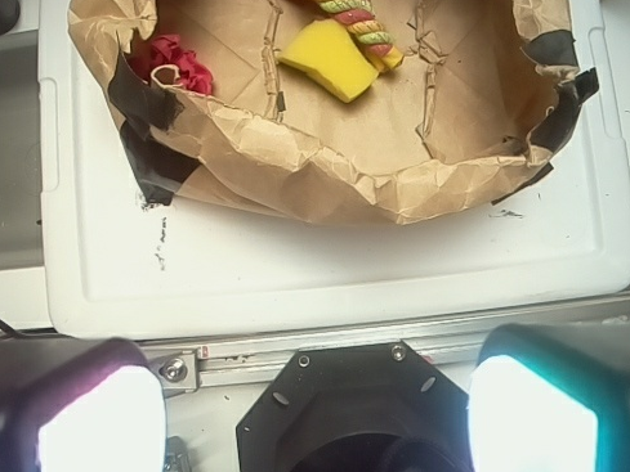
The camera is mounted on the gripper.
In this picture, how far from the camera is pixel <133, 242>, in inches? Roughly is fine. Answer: 12 in.
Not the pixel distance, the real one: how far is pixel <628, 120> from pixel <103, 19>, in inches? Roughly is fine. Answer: 14 in.
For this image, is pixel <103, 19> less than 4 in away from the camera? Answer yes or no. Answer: No.
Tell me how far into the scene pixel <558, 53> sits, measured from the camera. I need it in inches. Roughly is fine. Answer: 8 in.
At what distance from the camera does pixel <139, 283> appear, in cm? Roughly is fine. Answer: 30 cm.
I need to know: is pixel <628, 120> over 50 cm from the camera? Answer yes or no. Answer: No.
